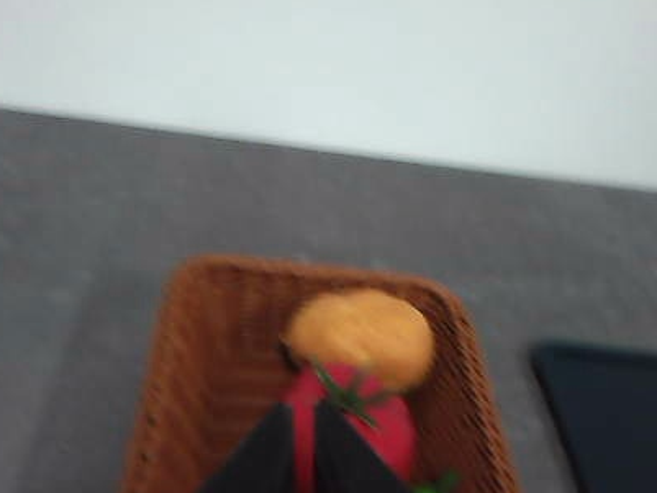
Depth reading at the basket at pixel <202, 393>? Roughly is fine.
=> About 444 mm.
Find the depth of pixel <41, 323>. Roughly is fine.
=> That's 498 mm.
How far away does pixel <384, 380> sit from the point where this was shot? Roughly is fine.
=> It's 456 mm away.
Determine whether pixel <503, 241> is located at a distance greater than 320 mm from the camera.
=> Yes.
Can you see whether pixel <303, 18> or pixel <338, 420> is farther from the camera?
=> Pixel <303, 18> is more distant.
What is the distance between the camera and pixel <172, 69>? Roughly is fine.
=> The camera is 701 mm from pixel <172, 69>.
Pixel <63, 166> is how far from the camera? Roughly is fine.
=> It's 659 mm away.
